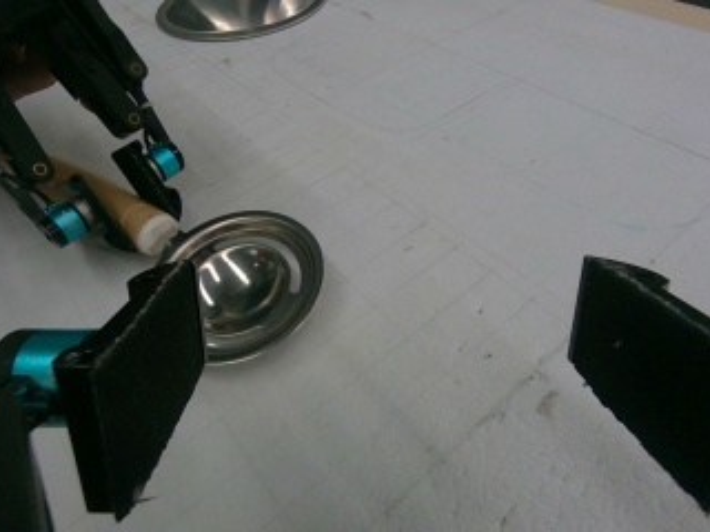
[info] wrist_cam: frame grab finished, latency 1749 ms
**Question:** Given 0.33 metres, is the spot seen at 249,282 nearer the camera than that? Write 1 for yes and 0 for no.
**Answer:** 1

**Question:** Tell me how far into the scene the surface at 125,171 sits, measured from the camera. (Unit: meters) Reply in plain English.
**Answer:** 0.212 metres, roughly.

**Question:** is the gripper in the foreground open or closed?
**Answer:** it's open

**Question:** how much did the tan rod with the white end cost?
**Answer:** i can't tell its price from a photo.

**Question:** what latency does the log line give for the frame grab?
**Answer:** the log gives a latency of 1749 ms.

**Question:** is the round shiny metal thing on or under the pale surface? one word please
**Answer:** on

